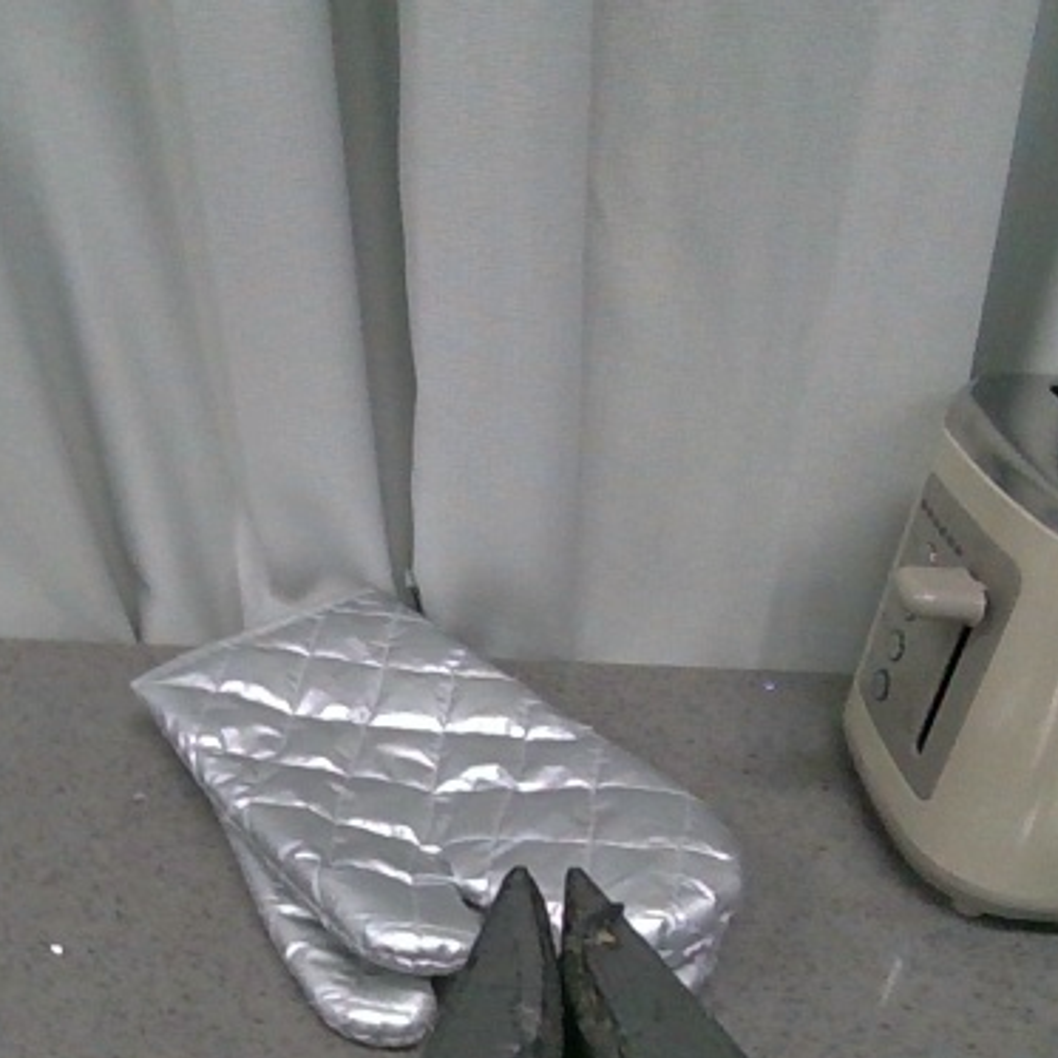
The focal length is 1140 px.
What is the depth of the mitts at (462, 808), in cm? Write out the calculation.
True size ≈ 16.7 cm
Endpoints: (265, 917), (598, 734)
Size in the image = sqrt((598 - 265)^2 + (917 - 734)^2) = 380 px
Depth = focal length * true size / size in the image = 1140 * 16.7 / 380 = 50.1 cm
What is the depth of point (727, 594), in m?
0.608
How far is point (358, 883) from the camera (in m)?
0.420
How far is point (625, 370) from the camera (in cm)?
53.8
